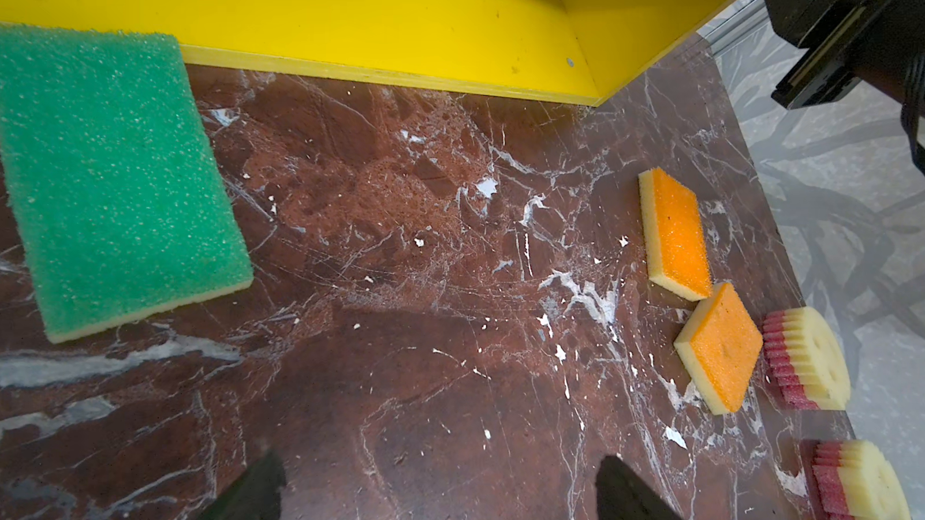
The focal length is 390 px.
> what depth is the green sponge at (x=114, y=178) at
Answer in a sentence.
The z-distance from the camera to the green sponge at (x=114, y=178) is 155 millimeters.
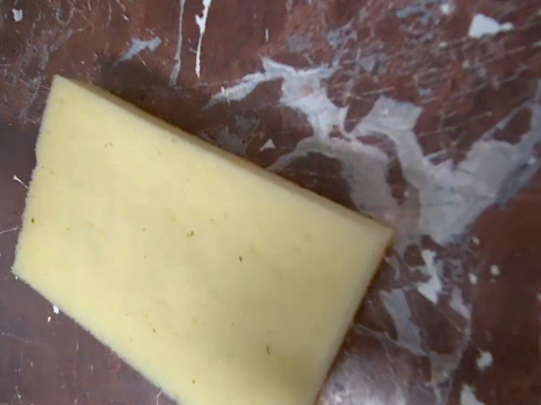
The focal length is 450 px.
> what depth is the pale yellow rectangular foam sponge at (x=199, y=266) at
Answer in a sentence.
The z-distance from the camera to the pale yellow rectangular foam sponge at (x=199, y=266) is 132 millimeters.
